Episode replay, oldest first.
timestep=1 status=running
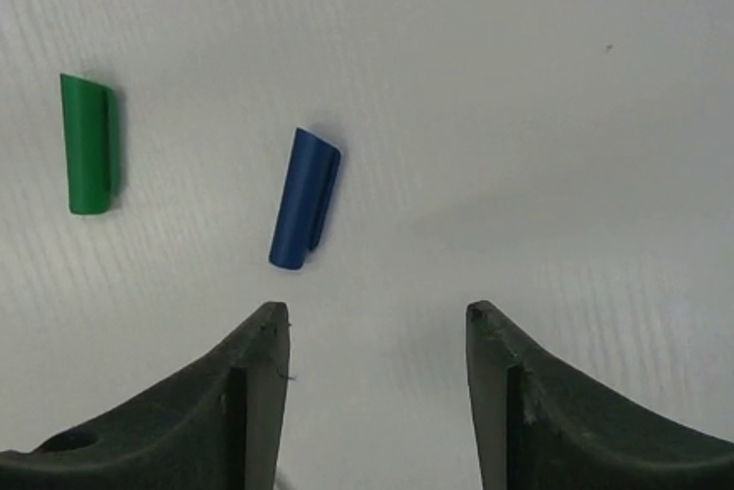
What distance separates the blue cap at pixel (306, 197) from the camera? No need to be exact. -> 195 millimetres
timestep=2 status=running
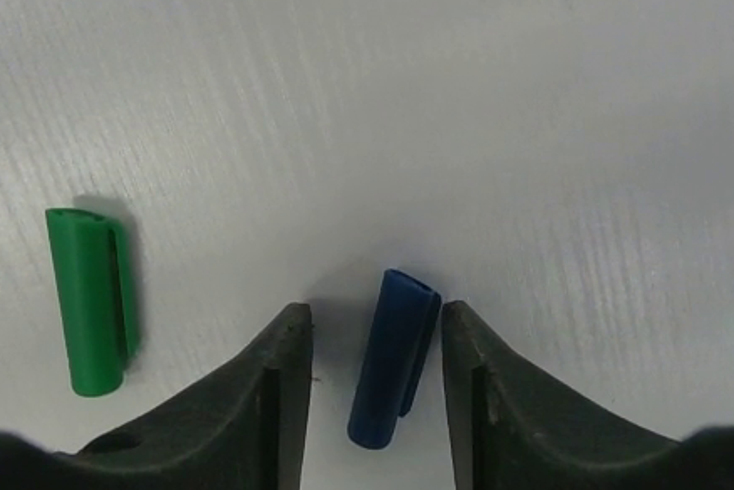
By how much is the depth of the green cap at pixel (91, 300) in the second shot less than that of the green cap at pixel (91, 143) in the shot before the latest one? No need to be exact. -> 57 millimetres
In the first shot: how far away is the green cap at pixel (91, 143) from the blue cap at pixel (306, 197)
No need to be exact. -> 66 millimetres
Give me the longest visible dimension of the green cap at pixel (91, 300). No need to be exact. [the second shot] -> 41 millimetres
